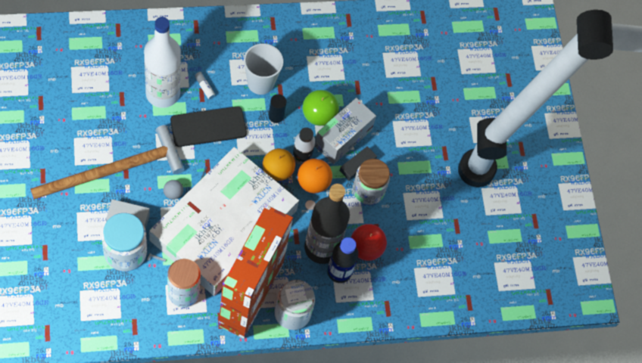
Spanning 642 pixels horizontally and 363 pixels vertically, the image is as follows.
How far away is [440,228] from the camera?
9.613 feet

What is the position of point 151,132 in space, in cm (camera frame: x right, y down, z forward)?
(-37.2, -10.7, 295.4)

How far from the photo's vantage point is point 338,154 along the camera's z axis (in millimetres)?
2933

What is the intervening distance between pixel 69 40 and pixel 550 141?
3.645 feet

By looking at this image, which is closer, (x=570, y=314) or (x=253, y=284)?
(x=253, y=284)

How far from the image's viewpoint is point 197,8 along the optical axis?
121.86 inches

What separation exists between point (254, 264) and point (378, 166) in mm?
432

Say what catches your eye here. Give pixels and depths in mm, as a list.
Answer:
- ball [172,189]: 2859 mm
- jar [371,181]: 2852 mm

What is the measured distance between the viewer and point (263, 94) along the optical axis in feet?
9.91

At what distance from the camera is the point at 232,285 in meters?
2.55

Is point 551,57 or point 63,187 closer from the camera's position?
point 63,187

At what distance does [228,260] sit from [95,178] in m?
0.35

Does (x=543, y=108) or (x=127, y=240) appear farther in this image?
(x=543, y=108)

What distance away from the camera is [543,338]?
3.70 meters

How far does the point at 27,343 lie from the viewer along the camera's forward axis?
2.73 m

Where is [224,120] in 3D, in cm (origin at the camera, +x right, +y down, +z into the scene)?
(-21.4, -13.5, 297.5)

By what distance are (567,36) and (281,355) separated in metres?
1.35

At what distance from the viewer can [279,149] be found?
2.91 metres
